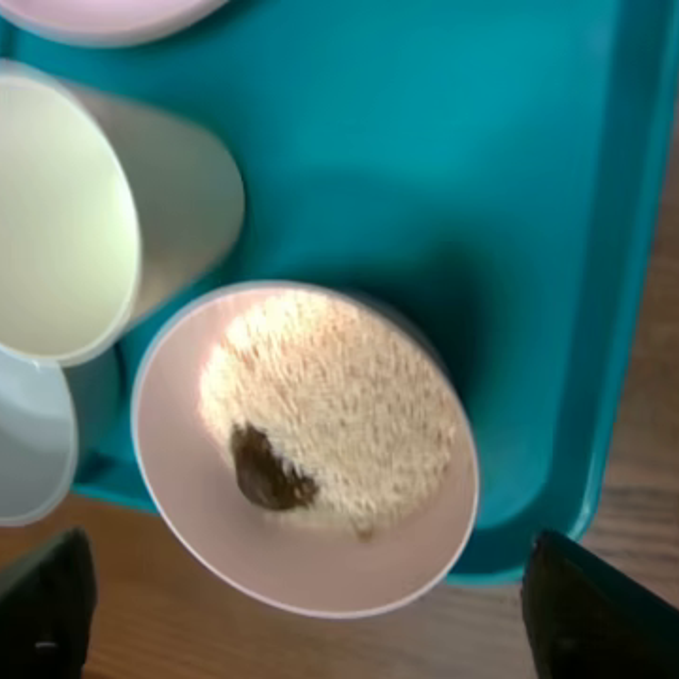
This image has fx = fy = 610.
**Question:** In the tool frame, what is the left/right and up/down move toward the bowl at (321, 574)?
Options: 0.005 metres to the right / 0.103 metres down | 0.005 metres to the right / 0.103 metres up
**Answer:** 0.005 metres to the right / 0.103 metres down

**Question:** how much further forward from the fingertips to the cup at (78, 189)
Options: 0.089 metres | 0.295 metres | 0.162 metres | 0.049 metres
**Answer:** 0.089 metres

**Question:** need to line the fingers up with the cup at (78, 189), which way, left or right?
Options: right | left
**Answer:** left

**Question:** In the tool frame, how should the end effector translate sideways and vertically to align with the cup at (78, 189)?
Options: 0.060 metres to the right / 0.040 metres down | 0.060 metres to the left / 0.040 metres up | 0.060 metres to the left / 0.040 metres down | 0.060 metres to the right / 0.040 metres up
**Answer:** 0.060 metres to the left / 0.040 metres up

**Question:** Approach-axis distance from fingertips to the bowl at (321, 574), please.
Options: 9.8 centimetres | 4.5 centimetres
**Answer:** 9.8 centimetres

